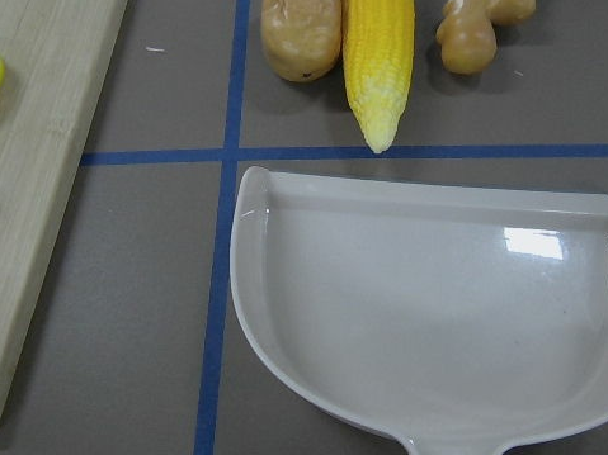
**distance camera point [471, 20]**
In camera coordinates, point [471, 20] has a depth of 39.0 centimeters.

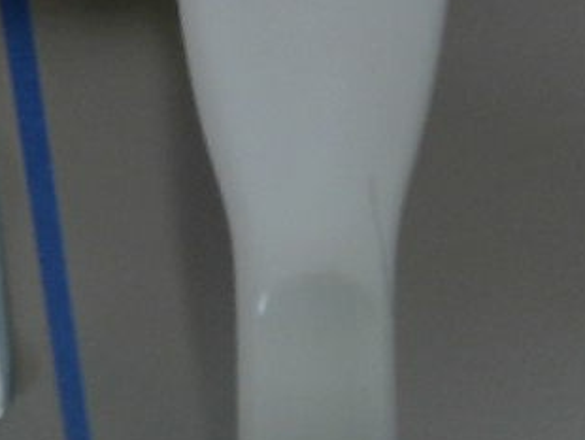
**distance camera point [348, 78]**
In camera coordinates, point [348, 78] has a depth of 11.2 centimeters.

